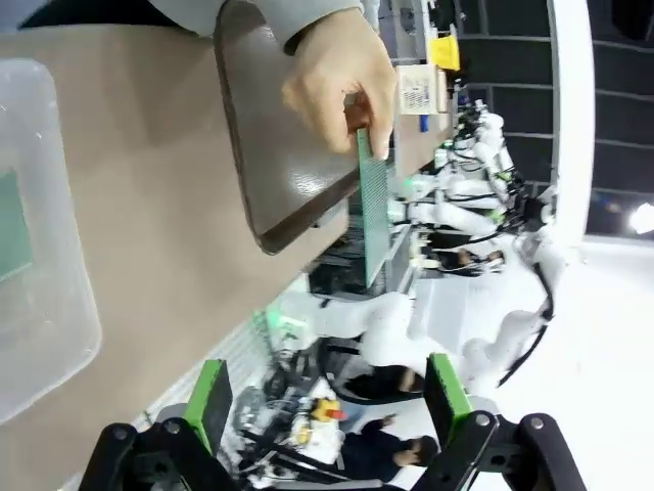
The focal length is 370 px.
**What's the range from the camera to the point at column 285, row 412?
(a) 3.9 ft
(b) 7.3 ft**
a

**Which has the larger distance to the camera, the point at column 89, row 118 or the point at column 422, row 147?
(a) the point at column 89, row 118
(b) the point at column 422, row 147**
b

**I'd like the distance from the camera to the point at column 555, row 79.
(a) 15.3 ft
(b) 4.5 ft
(c) 2.5 ft
(d) 8.3 ft**
a

**Report the point-to-point distance between the point at column 555, row 79 and the point at column 89, row 118.
(a) 20.8 ft
(b) 44.8 ft**
a

**Say which is more distant from the camera: the point at column 617, row 341 or the point at column 618, row 390.
(a) the point at column 618, row 390
(b) the point at column 617, row 341**
b

**How much distance separates the camera from the point at column 404, row 274?
(a) 6.0 ft
(b) 8.5 ft
(c) 4.2 ft**
b

**Estimate how far the point at column 404, row 274 lies from the point at column 617, row 341 in the physical scene.
(a) 16.7 ft
(b) 31.0 ft
(c) 9.0 ft
(d) 4.8 ft**
c

